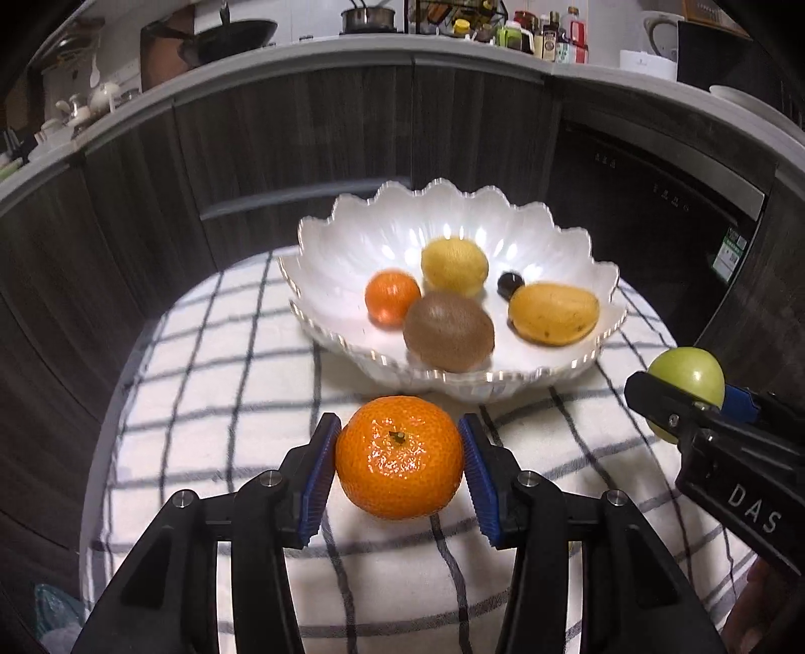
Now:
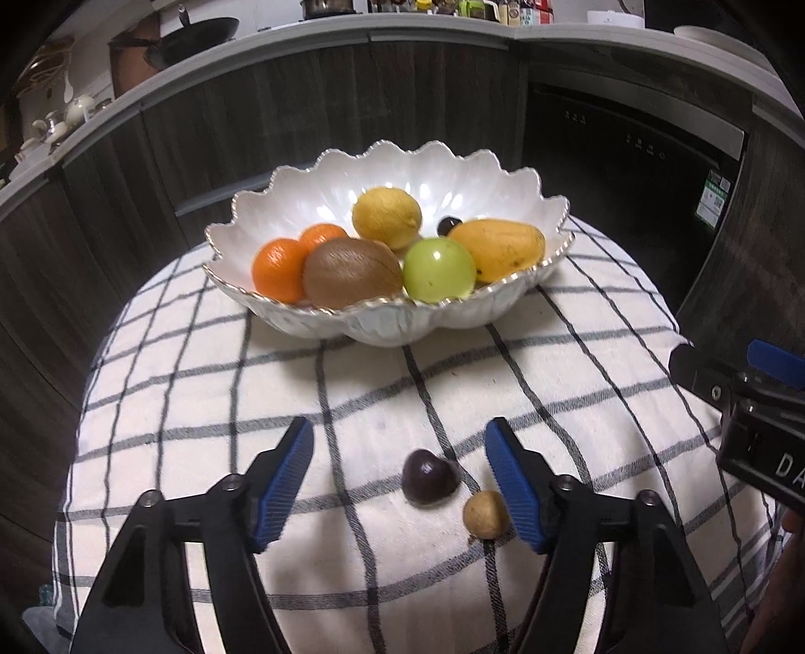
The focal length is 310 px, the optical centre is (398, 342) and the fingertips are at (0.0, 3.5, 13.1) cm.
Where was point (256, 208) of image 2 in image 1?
[323, 239]
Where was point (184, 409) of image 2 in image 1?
[255, 448]
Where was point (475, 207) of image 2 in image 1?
[528, 258]
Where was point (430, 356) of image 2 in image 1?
[501, 408]
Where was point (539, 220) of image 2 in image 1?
[591, 282]
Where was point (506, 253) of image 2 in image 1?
[572, 319]
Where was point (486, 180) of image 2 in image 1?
[539, 233]
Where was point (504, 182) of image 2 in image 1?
[557, 238]
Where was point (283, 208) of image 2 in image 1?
[348, 242]
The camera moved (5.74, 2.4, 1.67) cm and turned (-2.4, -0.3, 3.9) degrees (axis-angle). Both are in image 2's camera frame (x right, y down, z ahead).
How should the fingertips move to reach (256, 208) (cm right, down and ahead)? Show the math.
In image 1: (323, 239)
Lens distortion: too large to triangulate
Depth by eye: about 25.5 cm
Right of the camera: about -13.6 cm
Down from the camera: about -12.9 cm
Offset = (right, down, depth) - fingertips = (-13.6, -12.9, 25.5) - (0.0, 3.5, 13.1) = (-13.6, -16.4, 12.4) cm
Would closing now pinch that exact spot? no
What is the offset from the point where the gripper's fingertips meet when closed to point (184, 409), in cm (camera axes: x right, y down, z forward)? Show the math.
In image 1: (255, 448)
Lens distortion: too large to triangulate
Depth by eye: about 17.5 cm
Right of the camera: about -15.0 cm
Down from the camera: about 4.7 cm
Offset = (right, down, depth) - fingertips = (-15.0, 4.7, 17.5) - (0.0, 3.5, 13.1) = (-15.0, 1.2, 4.4) cm
Would closing now pinch that exact spot? no
